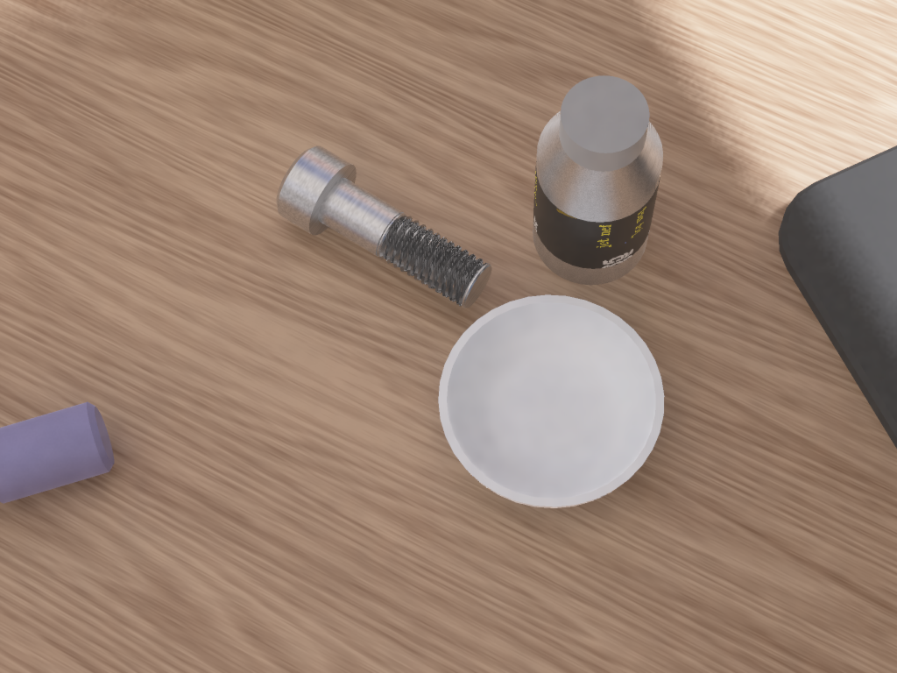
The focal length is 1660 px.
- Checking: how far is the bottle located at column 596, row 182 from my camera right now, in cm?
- 57.1 cm
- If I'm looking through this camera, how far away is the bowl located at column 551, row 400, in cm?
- 61.5 cm
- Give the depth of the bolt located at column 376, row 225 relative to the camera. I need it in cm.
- 62.1 cm
